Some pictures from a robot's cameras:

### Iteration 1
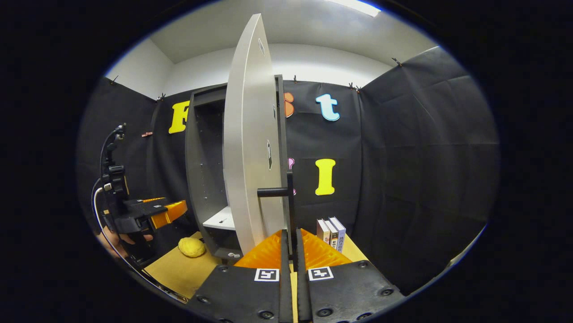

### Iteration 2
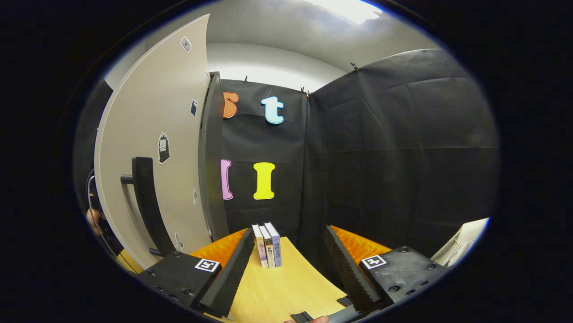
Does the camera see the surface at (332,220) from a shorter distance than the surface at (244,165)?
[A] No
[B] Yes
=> B
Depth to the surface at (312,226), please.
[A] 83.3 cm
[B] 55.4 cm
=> A
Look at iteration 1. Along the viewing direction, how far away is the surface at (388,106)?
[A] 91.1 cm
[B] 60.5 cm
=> B
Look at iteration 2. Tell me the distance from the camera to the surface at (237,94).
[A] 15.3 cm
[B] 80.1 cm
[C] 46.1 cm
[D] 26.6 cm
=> B
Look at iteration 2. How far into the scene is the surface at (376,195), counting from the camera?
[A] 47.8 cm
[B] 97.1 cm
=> A
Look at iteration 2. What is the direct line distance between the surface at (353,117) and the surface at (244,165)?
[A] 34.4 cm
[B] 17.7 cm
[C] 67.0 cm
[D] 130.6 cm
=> C
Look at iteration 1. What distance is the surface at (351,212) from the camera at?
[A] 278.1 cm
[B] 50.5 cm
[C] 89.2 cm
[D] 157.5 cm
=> C
